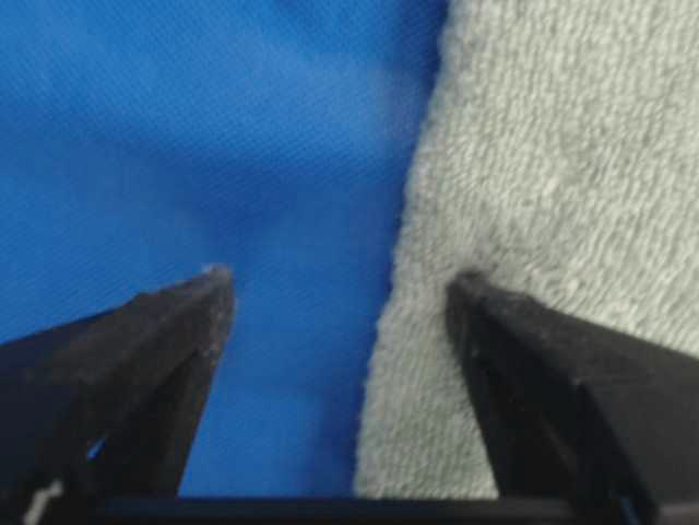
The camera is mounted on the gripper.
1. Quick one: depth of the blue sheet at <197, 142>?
160 millimeters
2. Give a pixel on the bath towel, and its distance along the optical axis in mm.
<568, 153>, 148 millimeters
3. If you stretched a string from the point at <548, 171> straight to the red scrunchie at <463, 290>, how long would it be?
no red scrunchie visible
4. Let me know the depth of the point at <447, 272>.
157 millimeters
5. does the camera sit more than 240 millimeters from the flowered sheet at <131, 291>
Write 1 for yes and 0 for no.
not visible
